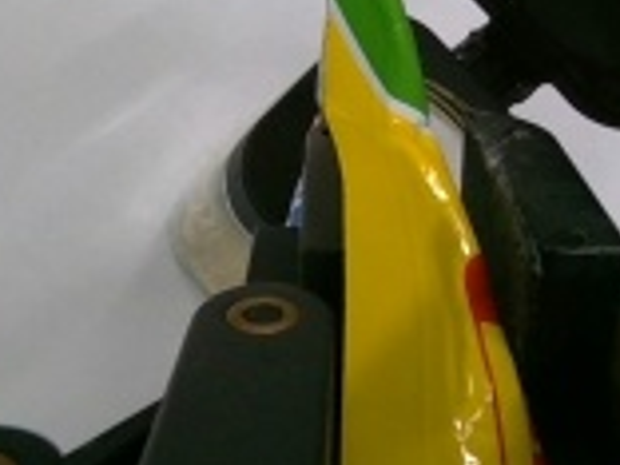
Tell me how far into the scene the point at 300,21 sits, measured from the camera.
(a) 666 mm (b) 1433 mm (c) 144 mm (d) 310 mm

d

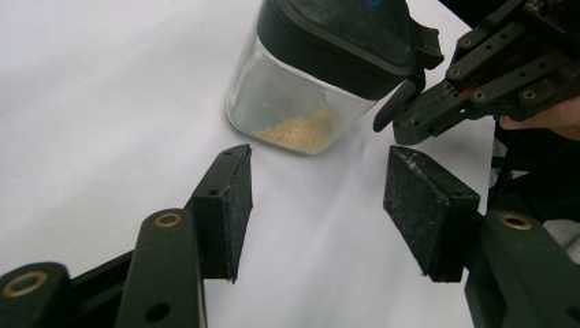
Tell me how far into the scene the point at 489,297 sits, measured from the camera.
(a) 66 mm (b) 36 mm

a

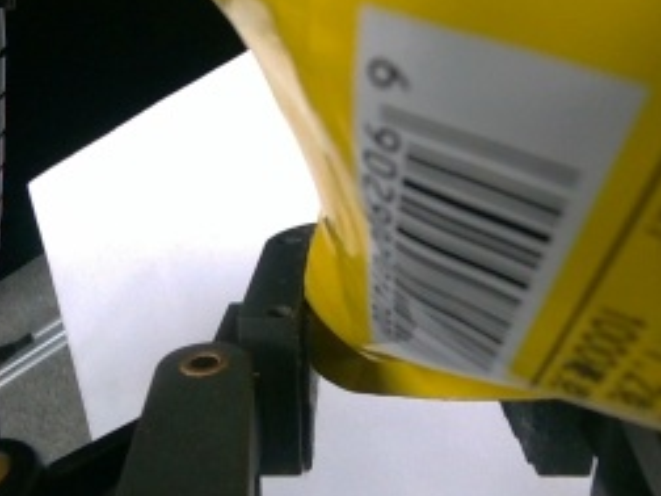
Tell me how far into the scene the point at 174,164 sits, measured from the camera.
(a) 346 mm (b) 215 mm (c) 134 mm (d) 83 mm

a

